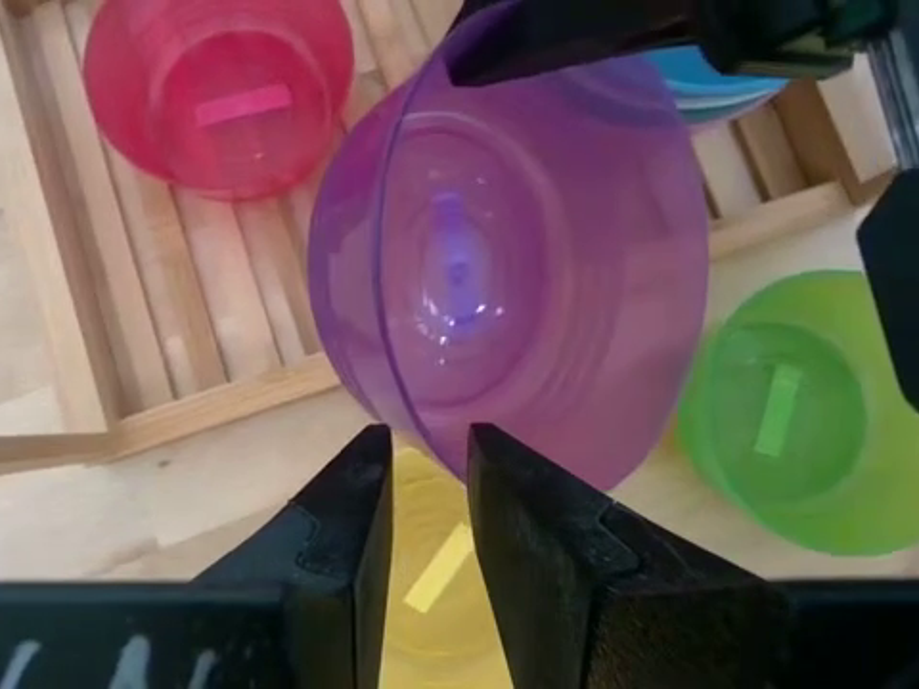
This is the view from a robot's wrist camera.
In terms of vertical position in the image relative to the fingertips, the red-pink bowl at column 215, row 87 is further up.
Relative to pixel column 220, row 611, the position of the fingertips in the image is higher.
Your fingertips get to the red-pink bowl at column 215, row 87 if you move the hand 3.7 inches left, 2.9 inches up and 9.6 inches forward.
